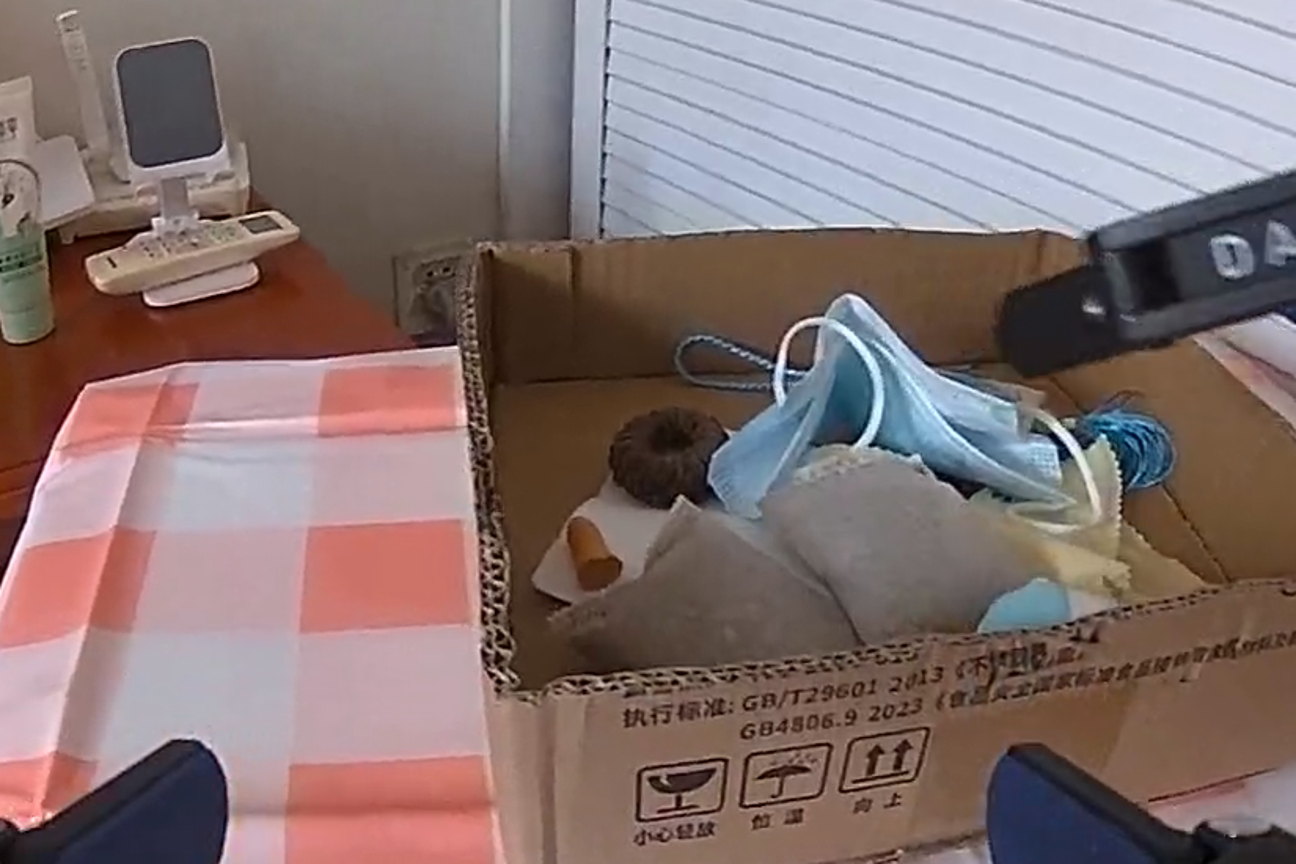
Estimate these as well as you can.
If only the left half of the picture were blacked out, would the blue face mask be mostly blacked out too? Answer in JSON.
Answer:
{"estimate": "no"}
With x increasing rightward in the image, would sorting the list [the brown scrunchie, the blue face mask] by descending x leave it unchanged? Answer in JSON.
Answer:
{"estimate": "no"}
